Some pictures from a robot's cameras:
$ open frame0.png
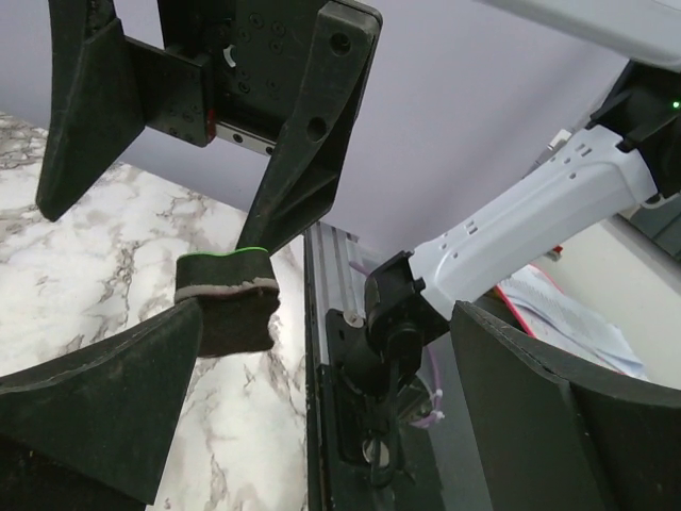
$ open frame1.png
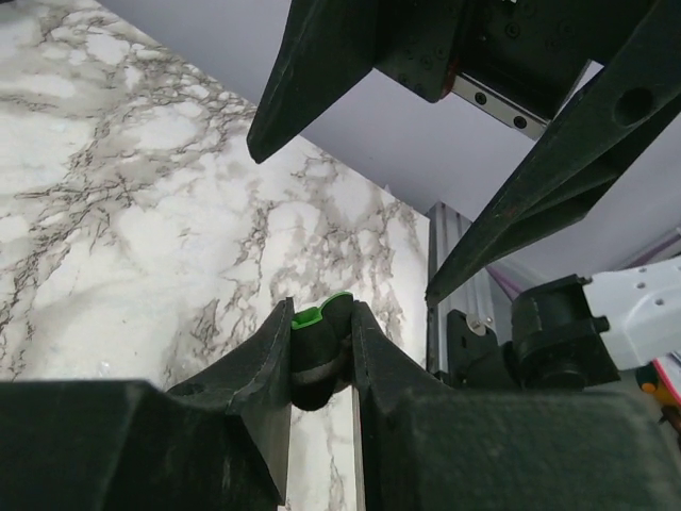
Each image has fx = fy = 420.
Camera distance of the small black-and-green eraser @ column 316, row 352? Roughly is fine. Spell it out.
Twelve centimetres
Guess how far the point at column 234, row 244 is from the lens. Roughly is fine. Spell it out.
Thirty-seven centimetres
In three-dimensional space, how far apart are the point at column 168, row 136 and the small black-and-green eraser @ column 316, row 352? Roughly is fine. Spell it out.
Thirty-six centimetres
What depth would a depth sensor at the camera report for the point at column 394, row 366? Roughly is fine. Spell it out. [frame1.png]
Nine centimetres
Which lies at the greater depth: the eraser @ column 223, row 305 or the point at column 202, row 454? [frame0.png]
The point at column 202, row 454
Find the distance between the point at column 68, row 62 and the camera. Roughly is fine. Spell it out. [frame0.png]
Eighteen centimetres
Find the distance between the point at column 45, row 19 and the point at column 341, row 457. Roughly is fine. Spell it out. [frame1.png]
Fifty centimetres
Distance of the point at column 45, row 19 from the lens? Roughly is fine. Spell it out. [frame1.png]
Forty-one centimetres
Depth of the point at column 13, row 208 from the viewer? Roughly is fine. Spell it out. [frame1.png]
Twenty-eight centimetres
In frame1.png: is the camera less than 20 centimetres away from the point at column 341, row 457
No
